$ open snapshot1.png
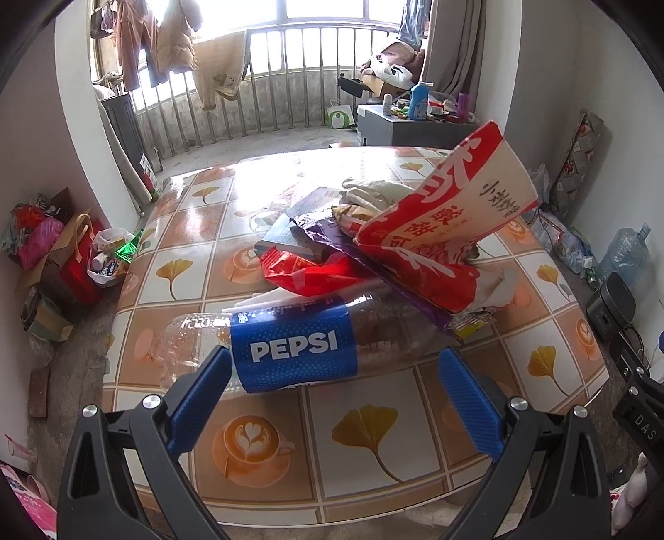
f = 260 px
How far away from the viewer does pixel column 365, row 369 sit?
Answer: 162 millimetres
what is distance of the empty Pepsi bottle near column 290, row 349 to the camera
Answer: 145 millimetres
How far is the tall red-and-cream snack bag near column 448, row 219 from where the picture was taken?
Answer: 157 millimetres
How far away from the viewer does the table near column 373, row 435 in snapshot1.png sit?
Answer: 149 millimetres
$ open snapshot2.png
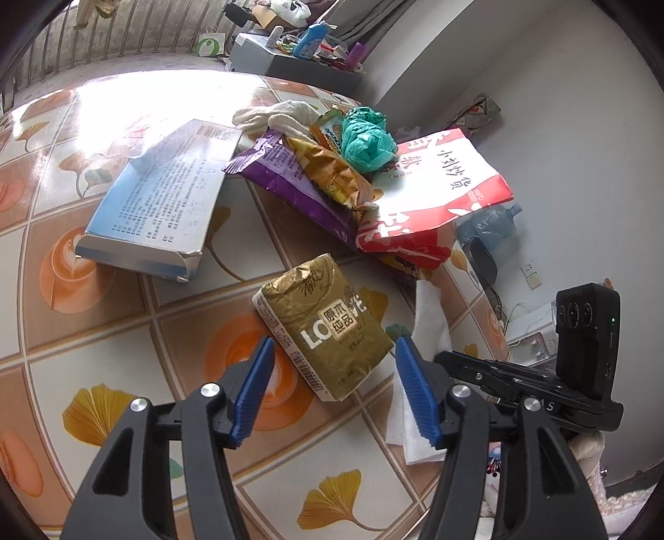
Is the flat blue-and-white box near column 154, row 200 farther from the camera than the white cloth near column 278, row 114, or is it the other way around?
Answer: the white cloth
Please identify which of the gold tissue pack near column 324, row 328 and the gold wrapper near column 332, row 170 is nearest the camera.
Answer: the gold tissue pack
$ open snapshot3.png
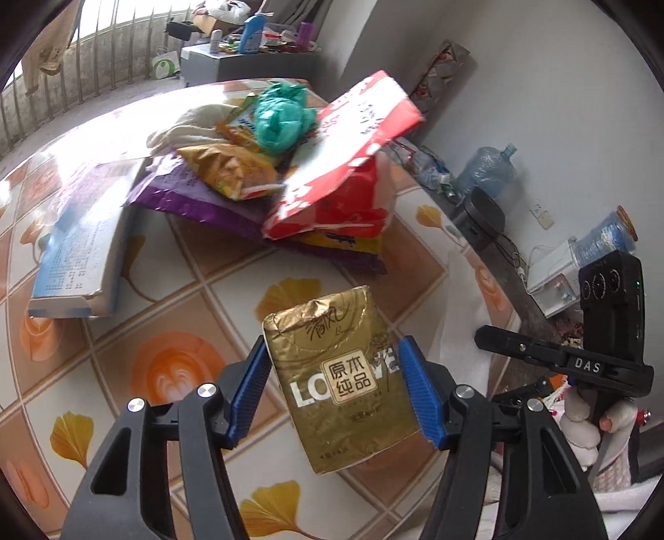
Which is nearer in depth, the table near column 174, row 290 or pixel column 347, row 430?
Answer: pixel column 347, row 430
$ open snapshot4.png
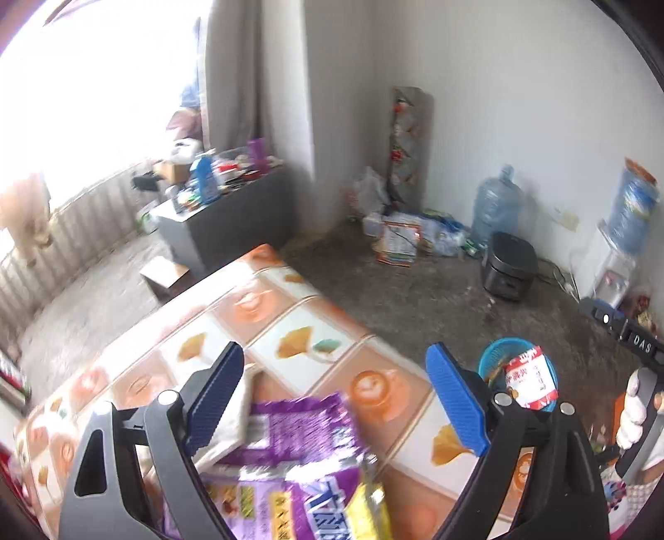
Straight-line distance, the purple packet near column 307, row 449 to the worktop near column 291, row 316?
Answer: 169 millimetres
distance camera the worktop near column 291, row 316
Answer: 322 millimetres
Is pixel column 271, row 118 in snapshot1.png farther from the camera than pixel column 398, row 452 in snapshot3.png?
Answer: yes
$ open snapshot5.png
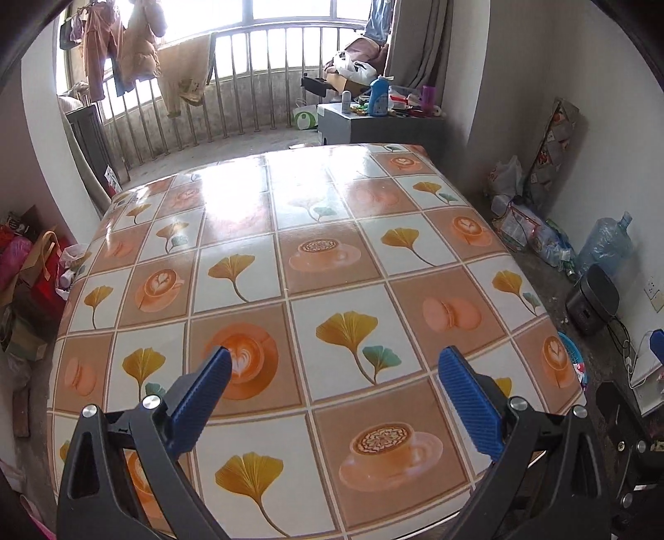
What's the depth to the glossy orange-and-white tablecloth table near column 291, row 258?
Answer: 272 millimetres
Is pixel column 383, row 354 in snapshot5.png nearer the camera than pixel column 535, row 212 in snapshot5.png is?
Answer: yes
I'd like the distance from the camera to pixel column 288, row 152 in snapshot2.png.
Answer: 187 millimetres
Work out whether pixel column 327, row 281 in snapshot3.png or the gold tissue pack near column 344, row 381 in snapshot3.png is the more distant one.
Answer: pixel column 327, row 281 in snapshot3.png
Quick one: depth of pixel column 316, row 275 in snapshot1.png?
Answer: 164 millimetres
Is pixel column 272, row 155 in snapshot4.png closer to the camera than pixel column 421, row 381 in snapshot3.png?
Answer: no
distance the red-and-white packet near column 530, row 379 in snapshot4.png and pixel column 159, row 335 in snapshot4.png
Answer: 809 millimetres
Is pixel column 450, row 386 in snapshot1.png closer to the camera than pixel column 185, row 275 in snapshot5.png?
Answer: yes
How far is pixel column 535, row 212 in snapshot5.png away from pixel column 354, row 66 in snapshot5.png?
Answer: 1387 millimetres
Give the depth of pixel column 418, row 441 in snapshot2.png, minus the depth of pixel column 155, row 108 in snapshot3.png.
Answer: -96 millimetres
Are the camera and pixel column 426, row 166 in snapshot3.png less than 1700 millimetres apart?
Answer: yes
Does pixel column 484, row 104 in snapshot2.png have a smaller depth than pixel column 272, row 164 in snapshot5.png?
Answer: no
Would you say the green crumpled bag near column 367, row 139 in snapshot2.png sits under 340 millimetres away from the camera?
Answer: yes
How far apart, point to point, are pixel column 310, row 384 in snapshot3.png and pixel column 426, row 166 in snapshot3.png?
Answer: 1394 millimetres
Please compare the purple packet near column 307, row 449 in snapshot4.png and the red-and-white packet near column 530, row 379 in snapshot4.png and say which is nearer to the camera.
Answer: the purple packet
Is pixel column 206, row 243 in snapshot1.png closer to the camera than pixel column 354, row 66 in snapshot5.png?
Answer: yes
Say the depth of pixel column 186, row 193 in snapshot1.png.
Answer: 384 millimetres
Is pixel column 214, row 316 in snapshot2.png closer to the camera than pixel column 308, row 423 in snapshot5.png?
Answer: yes
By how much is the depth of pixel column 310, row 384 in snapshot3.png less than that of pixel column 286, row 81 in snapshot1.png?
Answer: 1614 millimetres
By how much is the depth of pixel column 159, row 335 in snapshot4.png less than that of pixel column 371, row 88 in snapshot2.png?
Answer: 788 millimetres
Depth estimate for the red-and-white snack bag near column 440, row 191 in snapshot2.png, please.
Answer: 193 millimetres
